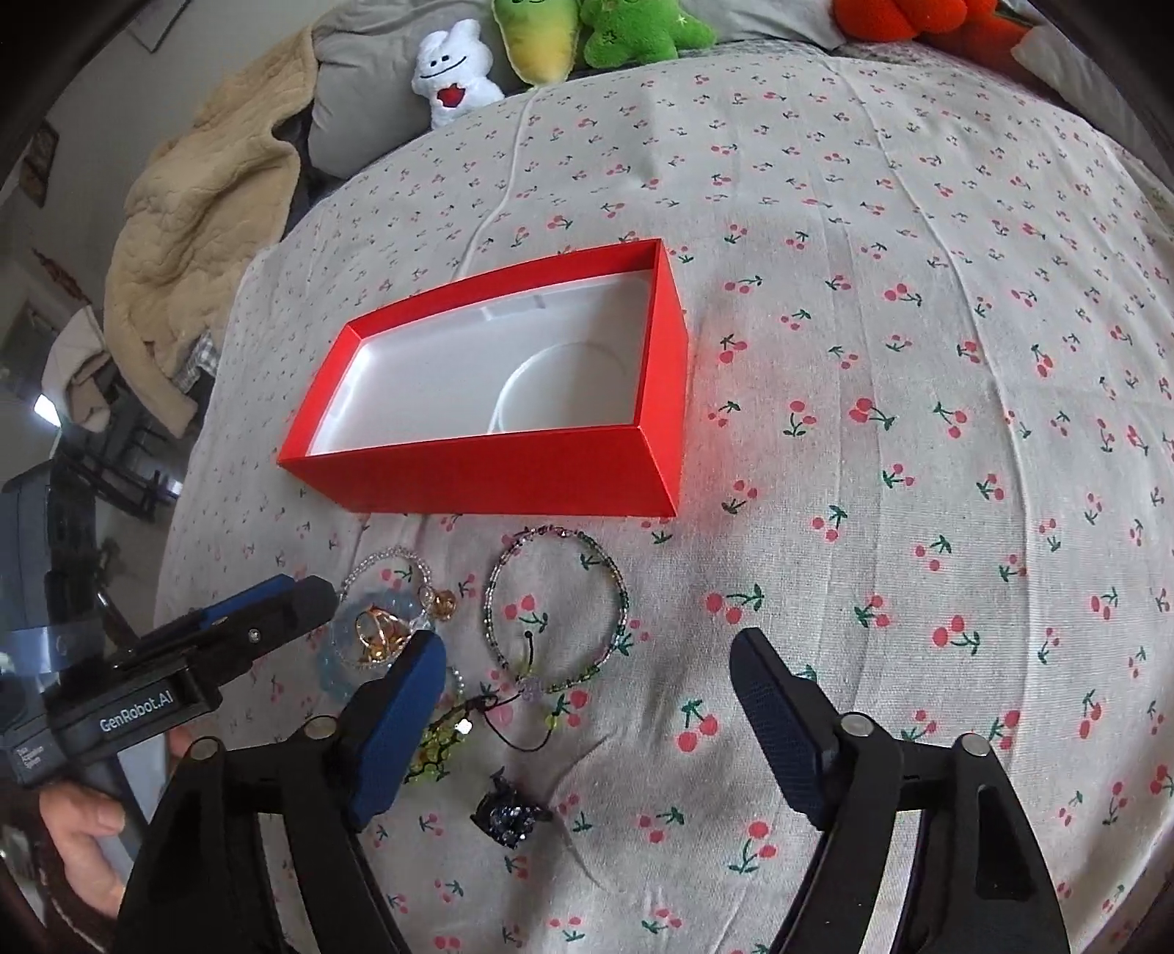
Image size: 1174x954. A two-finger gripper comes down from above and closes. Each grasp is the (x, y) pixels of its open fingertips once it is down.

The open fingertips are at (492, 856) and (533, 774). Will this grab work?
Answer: Yes

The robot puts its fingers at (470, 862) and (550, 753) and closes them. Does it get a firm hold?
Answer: Yes

